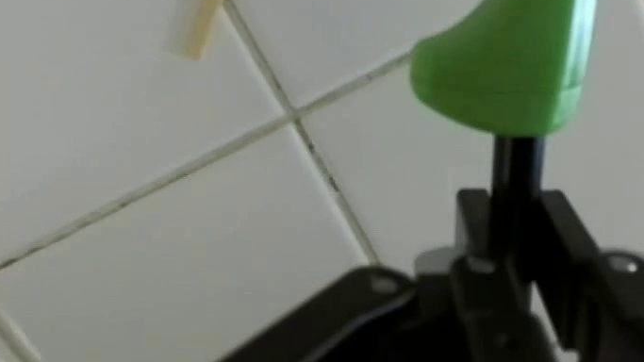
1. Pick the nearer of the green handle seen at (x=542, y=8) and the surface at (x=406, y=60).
green handle seen at (x=542, y=8)
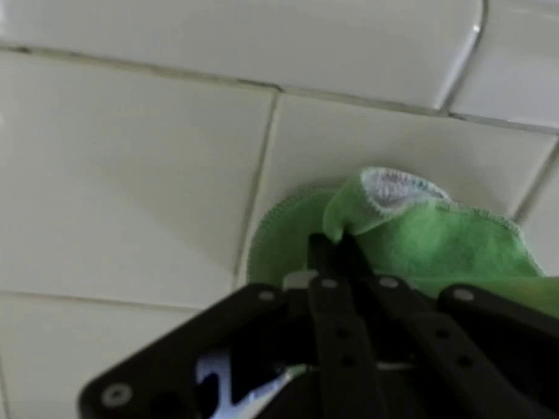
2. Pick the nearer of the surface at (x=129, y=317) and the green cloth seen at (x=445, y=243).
green cloth seen at (x=445, y=243)
